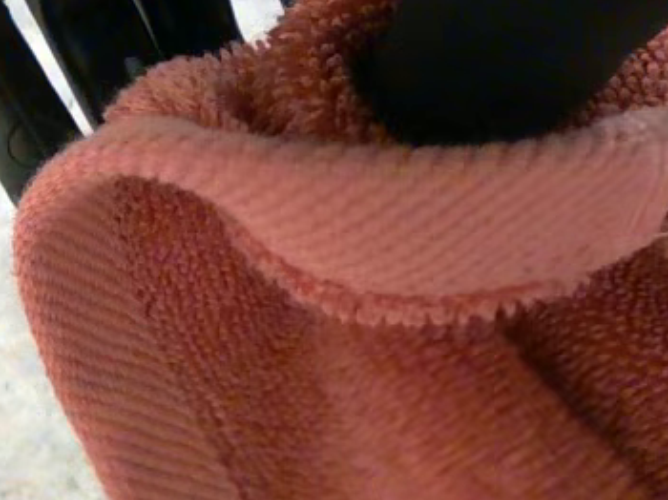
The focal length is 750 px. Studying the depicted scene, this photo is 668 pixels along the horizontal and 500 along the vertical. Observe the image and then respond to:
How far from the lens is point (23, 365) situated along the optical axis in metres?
0.636

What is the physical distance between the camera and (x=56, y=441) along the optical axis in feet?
1.998

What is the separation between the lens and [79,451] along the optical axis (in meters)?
0.609

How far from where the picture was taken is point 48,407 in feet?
2.039

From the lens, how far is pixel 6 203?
72.3cm

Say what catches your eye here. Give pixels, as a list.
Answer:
- towel [403,413]

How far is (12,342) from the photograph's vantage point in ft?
2.117
